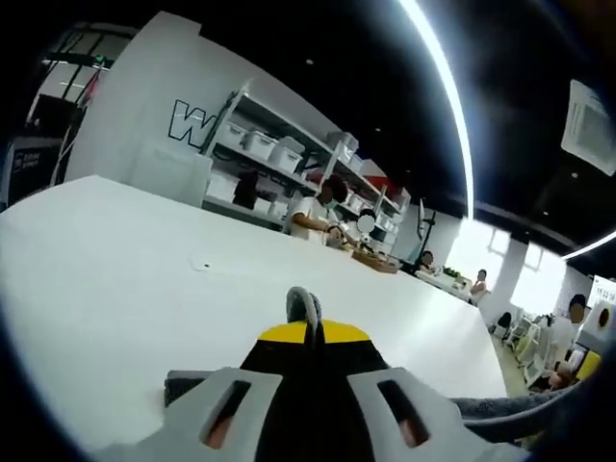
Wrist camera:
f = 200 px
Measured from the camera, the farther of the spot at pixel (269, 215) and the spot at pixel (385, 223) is the spot at pixel (385, 223).
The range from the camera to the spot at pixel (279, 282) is 43.7cm.
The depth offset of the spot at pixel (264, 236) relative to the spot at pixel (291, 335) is 75.7cm.
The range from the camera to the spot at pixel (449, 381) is 22.1cm.
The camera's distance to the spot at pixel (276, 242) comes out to 85.1cm.
